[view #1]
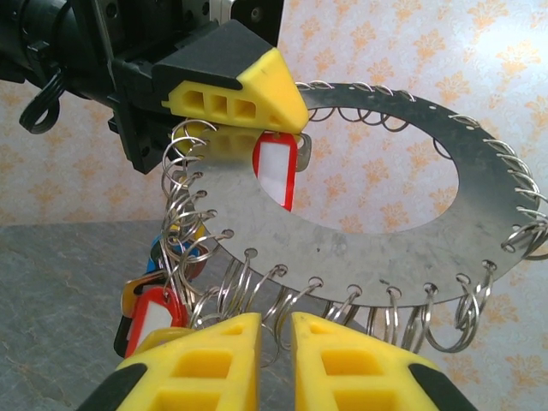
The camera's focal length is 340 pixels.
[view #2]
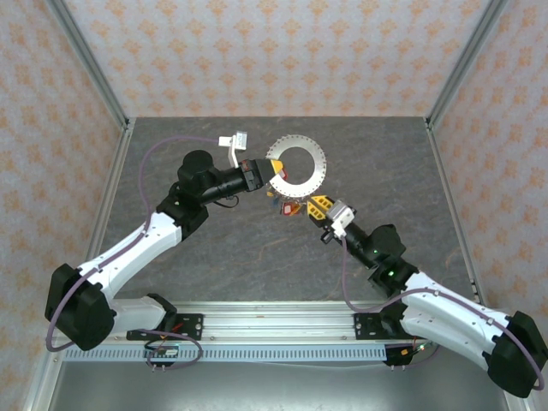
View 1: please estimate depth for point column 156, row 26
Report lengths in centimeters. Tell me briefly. That's 15.6 cm.
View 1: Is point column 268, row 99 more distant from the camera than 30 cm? No.
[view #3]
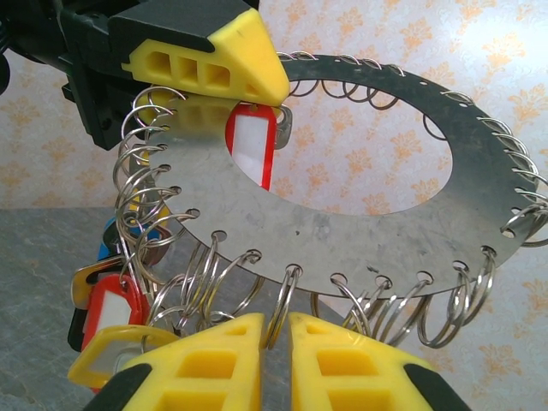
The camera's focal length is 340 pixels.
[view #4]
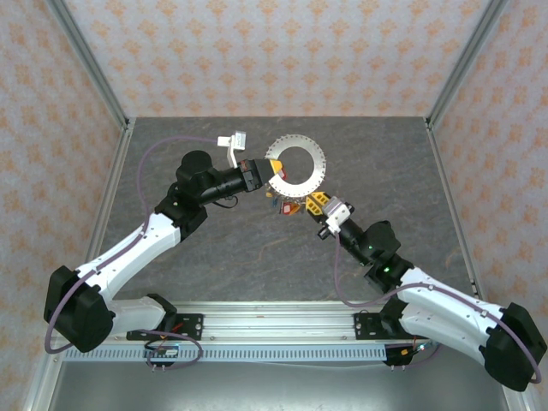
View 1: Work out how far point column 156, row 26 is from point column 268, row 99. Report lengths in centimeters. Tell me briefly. Estimated: 6.5 cm.
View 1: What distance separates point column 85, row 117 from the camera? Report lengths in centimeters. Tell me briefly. That's 66.5 cm.
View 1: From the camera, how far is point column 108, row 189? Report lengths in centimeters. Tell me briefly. Its depth is about 76.0 cm.
